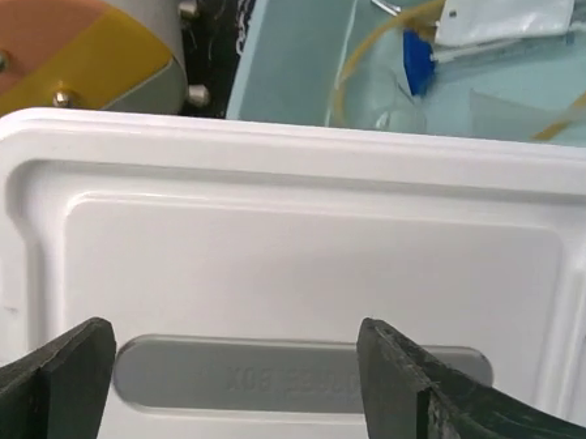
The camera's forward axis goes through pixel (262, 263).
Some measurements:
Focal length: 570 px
Q: How far and in which direction is the blue-footed cylinder from the gripper's fingertips? Give it as x, y, z in inches using camera axes x right, y down, z forward.
A: (5.1, -6.8, 12.0)
Q: Assuming camera axes x right, y down, z forward, what's the position vector of the white tag with respect to the gripper fingertips, in inches?
A: (7.7, -8.4, 10.8)
